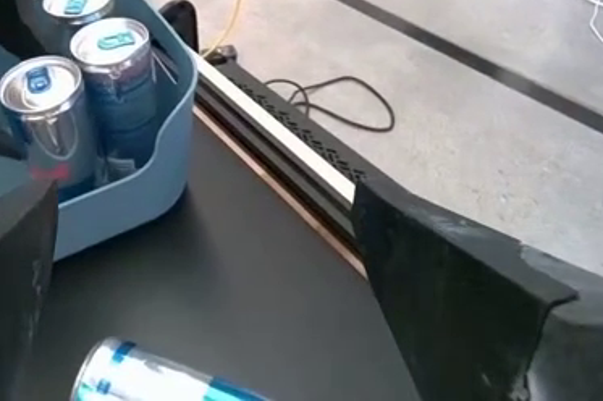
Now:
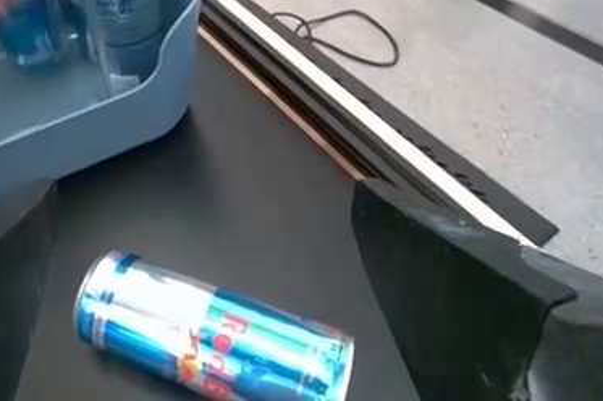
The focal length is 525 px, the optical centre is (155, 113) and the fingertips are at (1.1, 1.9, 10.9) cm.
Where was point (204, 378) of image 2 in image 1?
out of view
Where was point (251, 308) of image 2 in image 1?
[246, 397]
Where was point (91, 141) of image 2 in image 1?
[92, 223]
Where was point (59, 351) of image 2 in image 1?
out of view
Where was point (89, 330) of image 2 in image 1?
out of view
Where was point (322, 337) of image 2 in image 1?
out of view
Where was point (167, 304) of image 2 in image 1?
[162, 394]
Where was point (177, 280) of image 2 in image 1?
[172, 369]
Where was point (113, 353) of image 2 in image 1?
out of view
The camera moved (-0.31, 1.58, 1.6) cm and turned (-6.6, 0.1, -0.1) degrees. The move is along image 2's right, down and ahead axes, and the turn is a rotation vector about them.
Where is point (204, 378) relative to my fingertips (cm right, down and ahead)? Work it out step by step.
In image 1: out of view, so can't triangulate
Depth by eye ~ 25.3 cm
Right of the camera = (x - centre x) * depth / focal length = (204 - 155) * 25.3 / 525 = 2.4 cm
Down from the camera = (y - centre y) * depth / focal length = (378 - 113) * 25.3 / 525 = 12.8 cm
Offset = (right, down, depth) - fingertips = (2.4, 12.8, 25.3) - (1.1, 1.9, 10.9) = (1.3, 10.9, 14.4) cm
Between the fingers? no
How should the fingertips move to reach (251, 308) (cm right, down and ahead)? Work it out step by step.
In image 1: (246, 397)
Lens distortion: small, but the point shifts too little to triangulate reliably
Depth by eye ~ 25.7 cm
Right of the camera = (x - centre x) * depth / focal length = (251 - 155) * 25.7 / 525 = 4.7 cm
Down from the camera = (y - centre y) * depth / focal length = (308 - 113) * 25.7 / 525 = 9.5 cm
Offset = (right, down, depth) - fingertips = (4.7, 9.5, 25.7) - (1.1, 1.9, 10.9) = (3.6, 7.6, 14.8) cm
Between the fingers? no
